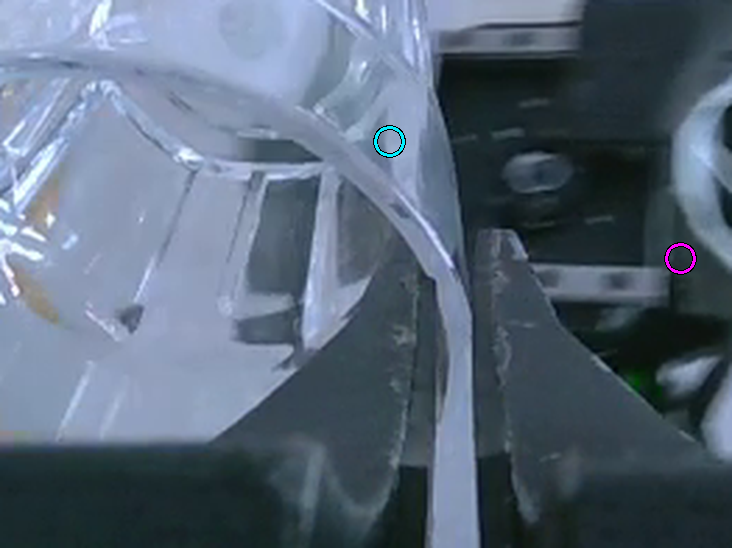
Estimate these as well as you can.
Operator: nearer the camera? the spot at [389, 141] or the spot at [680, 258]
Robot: the spot at [389, 141]
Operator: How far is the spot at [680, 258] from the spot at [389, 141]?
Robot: 15.0cm
